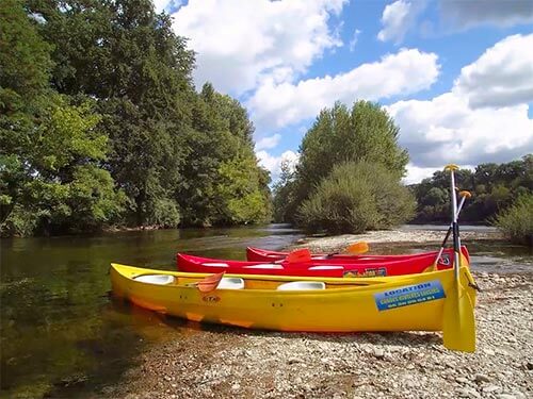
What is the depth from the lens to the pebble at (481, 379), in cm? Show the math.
Opposite edges: (473, 379), (489, 378)
Actual size across the view ≈ 17.4 cm
Size in the image = sqrt((489 - 473)^2 + (379 - 378)^2) = 16 px
Focal length ≈ 460 px
Distance = focal length * actual size / size in the image = 460 * 17.4 / 16 = 500.2 cm
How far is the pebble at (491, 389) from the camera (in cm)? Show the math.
Opposite edges: (482, 390), (501, 388)
Actual size across the view ≈ 20.5 cm
Size in the image = sqrt((501 - 482)^2 + (390 - 388)^2) = 19 px
Distance = focal length * actual size / size in the image = 460 * 20.5 / 19 = 496.3 cm
